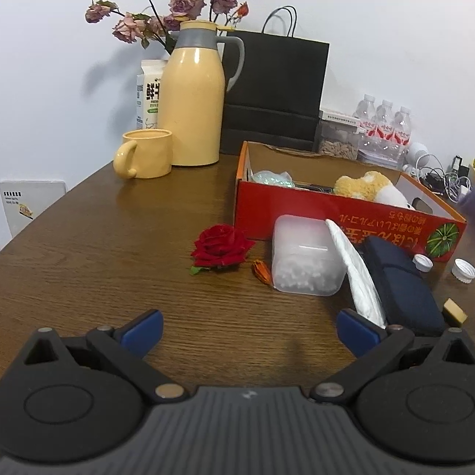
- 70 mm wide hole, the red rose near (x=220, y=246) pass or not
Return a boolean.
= True
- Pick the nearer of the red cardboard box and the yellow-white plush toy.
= red cardboard box
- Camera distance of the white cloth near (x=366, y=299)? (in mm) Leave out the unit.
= 194
